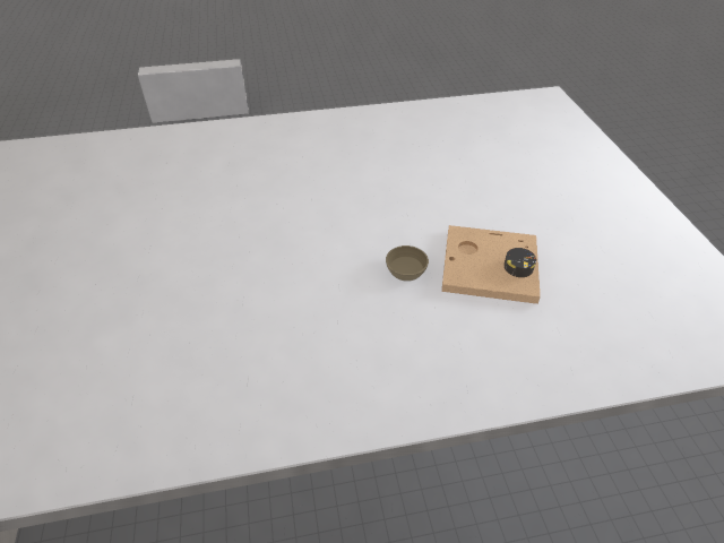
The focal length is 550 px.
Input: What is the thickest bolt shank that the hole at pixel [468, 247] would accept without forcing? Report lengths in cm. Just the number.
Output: 3.4
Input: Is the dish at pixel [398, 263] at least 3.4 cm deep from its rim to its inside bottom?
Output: Nope
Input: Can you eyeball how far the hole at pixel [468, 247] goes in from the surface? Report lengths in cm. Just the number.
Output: 0.9
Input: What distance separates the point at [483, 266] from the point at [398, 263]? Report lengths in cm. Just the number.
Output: 14.1
